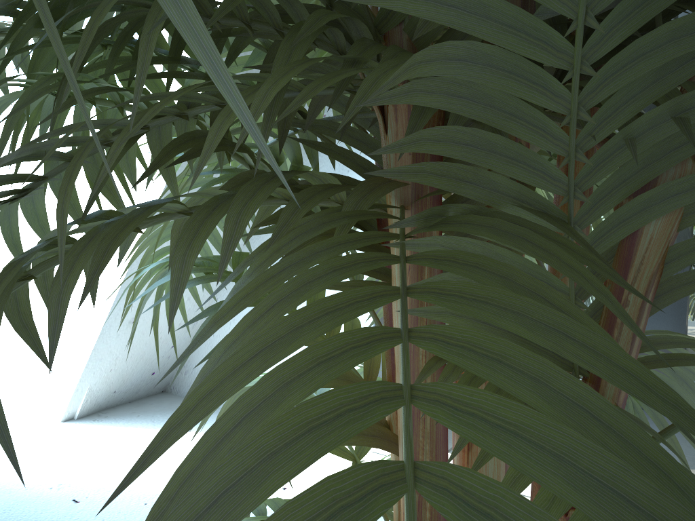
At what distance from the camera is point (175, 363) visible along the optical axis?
21 cm

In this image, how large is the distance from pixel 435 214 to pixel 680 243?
0.11m

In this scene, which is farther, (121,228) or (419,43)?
(419,43)

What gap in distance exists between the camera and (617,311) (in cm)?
20

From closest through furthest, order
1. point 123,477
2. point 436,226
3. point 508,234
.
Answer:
point 508,234 → point 436,226 → point 123,477

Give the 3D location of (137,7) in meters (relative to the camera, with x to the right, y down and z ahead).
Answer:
(-0.15, -0.18, 0.42)

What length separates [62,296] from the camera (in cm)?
25

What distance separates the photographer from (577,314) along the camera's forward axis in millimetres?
193

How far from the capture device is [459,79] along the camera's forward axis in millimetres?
216

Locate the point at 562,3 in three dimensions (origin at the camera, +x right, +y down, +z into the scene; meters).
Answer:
(0.07, -0.08, 0.19)

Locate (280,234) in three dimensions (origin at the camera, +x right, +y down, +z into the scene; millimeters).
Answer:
(-29, -11, 261)

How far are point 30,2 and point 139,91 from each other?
0.56 feet

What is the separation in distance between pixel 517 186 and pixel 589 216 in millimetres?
33

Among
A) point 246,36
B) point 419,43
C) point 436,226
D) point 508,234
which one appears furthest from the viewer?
point 246,36

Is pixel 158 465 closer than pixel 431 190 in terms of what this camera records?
No

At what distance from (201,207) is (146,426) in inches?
78.4

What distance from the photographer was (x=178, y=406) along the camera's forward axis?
90.0 inches

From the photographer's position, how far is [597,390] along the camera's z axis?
0.28 m

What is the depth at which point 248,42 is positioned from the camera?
37 cm

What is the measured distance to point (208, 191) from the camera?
11.6 inches

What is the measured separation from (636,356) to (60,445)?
2010mm

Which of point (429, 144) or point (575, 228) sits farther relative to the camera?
point (575, 228)

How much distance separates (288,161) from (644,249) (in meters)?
0.36
